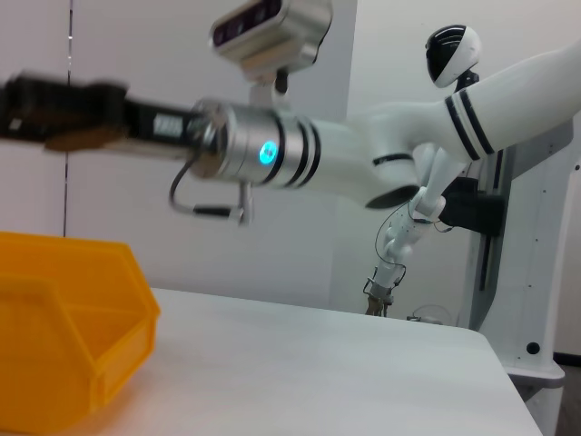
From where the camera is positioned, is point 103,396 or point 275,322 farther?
point 275,322

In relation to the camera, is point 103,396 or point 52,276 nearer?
point 103,396

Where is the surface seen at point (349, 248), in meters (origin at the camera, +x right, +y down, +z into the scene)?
(0.335, 0.145, 2.828)

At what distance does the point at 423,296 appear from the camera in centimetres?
274.9

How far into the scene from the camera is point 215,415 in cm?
45.5

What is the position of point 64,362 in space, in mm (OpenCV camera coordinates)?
(-150, 97, 380)

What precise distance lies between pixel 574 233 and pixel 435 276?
0.707 metres

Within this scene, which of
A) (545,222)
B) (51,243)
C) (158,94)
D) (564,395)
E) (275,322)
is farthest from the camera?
(564,395)

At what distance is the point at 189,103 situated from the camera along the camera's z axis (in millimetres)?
792

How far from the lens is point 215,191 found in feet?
2.634

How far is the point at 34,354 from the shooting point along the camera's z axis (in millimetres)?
383

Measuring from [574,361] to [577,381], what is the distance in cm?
17.1

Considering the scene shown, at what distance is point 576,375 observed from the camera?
273.9cm

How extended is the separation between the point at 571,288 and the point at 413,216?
1.346 metres

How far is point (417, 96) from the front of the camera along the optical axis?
2712mm

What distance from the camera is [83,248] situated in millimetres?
500

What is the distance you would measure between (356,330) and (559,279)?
151.7 cm

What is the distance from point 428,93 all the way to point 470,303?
1136mm

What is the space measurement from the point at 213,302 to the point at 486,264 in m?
1.504

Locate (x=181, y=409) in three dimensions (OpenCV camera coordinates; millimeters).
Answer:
(-86, 157, 461)

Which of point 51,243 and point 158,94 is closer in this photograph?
point 51,243

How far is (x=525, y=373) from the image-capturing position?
1.968 metres

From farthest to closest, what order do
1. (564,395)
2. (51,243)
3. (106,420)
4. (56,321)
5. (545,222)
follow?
(564,395), (545,222), (51,243), (106,420), (56,321)
